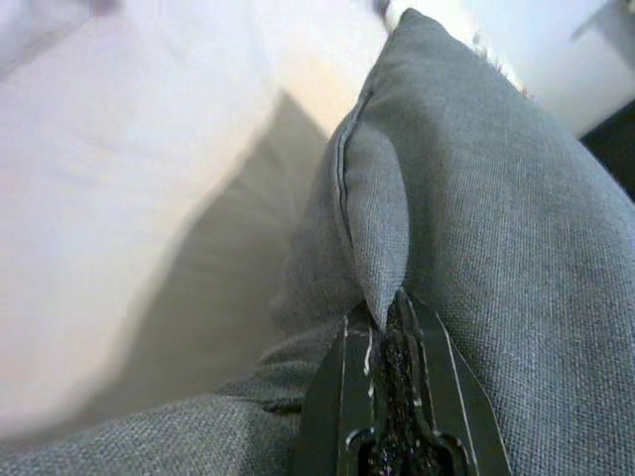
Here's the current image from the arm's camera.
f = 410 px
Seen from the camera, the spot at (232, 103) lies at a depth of 0.27 meters.
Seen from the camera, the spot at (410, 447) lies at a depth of 0.07 meters.
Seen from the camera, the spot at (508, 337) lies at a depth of 0.09 meters.
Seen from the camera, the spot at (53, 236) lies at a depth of 0.15 meters.
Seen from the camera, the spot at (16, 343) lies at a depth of 0.13 meters.
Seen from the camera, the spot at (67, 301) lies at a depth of 0.15 meters.
